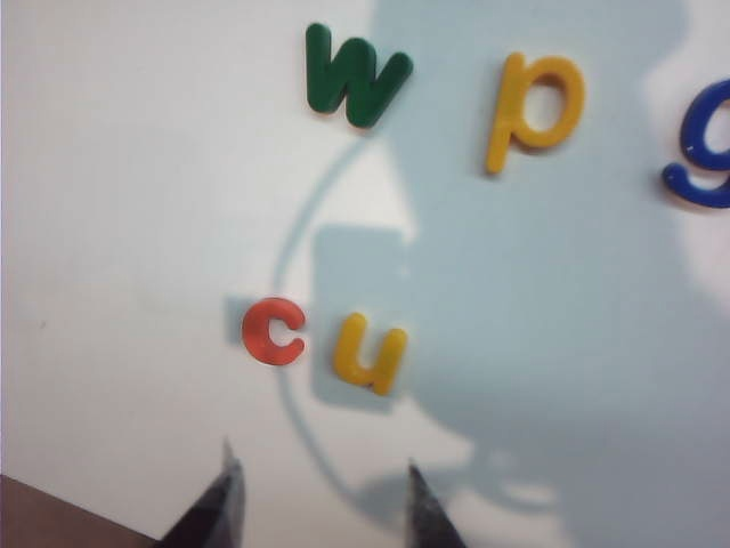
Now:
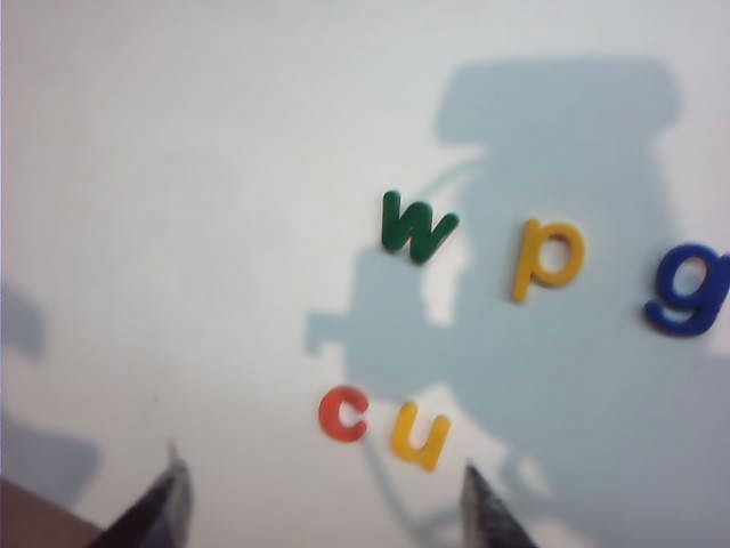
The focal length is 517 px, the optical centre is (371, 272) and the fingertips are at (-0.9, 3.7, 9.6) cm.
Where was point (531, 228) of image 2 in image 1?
[512, 69]
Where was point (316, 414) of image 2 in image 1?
[239, 333]
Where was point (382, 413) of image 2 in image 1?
[322, 325]
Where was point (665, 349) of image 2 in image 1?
[692, 231]
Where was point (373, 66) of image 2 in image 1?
out of view
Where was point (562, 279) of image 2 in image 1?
[555, 140]
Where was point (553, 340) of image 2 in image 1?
[541, 225]
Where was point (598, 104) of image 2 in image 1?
out of view
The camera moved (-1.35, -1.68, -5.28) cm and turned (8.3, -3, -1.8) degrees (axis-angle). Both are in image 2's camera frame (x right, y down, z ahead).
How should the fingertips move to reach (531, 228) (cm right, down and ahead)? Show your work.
Same point in image 1: (512, 69)
Lens distortion: small
Without the rotation = (512, 69) rotated by (-8.3, 3, 1.8) degrees = (540, 154)
Disparity in y = 154 - 228 = -74 px
Pixels from centre = 154 - 272 = -118 px
Depth = (focal length * move down - pixels from centre * move ahead) / disparity = (517 * (-1.68) - (-118) * (-5.28)) / (-74) = (-868.56 - 623.04) / (-74) = -1491.6 / (-74) = 20.2 cm
Right of the camera = (x - centre x) * depth / focal length = (531 - 371) * 20.2 / 517 = 6.3 cm
Down from the camera = (y - centre y) * depth / focal length = (228 - 272) * 20.2 / 517 = -1.7 cm
From the fingertips = (right, down, depth) - fingertips = (6.3, -1.7, 20.2) - (-0.9, 3.7, 9.6) = (7.2, -5.4, 10.6) cm
Is that point where the fingertips would close? no
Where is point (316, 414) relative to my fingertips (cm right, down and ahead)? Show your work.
Same point in image 1: (239, 333)
Lens distortion: small
Without the rotation = (239, 333) rotated by (-8.3, 3, 1.8) degrees = (261, 406)
Disparity in x = 261 - 316 = -55 px
Pixels from centre = 261 - 371 = -110 px
Depth = (focal length * move right - pixels from centre * move ahead) / disparity = (517 * (-1.35) - (-110) * (-5.28)) / (-55) = (-697.95 - 580.8) / (-55) = -1278.75 / (-55) = 23.2 cm
Right of the camera = (x - centre x) * depth / focal length = (316 - 371) * 23.2 / 517 = -2.5 cm
Down from the camera = (y - centre y) * depth / focal length = (414 - 272) * 23.2 / 517 = 6.4 cm
From the fingertips = (right, down, depth) - fingertips = (-2.5, 6.4, 23.2) - (-0.9, 3.7, 9.6) = (-1.6, 2.7, 13.6) cm
Is that point where the fingertips would close? no
